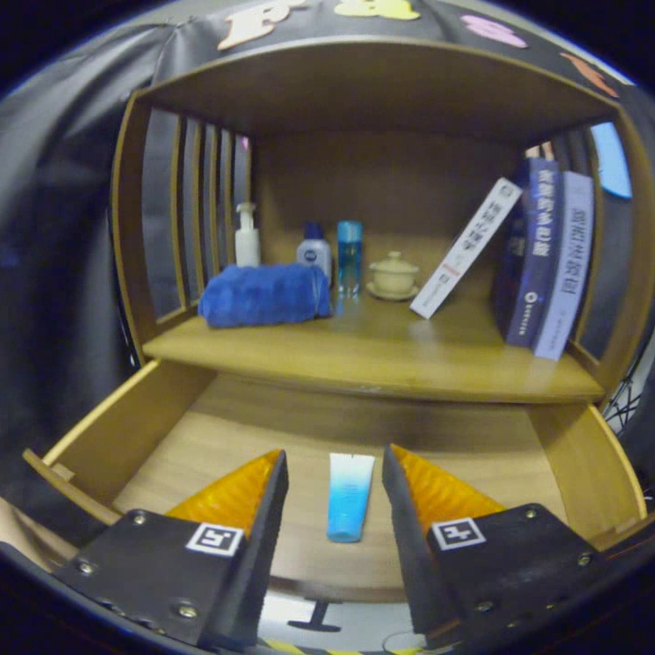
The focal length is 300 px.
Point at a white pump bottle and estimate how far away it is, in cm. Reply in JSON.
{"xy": [246, 236], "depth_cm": 46.9}
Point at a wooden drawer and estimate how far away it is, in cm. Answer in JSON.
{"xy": [128, 428], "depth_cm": 25.2}
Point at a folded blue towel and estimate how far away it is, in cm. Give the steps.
Pixel: (265, 296)
Opposite edges: (201, 298), (328, 290)
Apparent size = sqrt((328 - 201)**2 + (298 - 290)**2) = 127 px
Real size ~ 16.0 cm
Depth = focal length * real size / apparent size = 300 * 16.0 / 127 = 37.8 cm
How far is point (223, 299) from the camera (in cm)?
33.9
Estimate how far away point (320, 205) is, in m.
0.505
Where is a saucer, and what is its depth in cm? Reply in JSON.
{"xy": [393, 297], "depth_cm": 46.2}
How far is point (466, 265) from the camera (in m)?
0.349
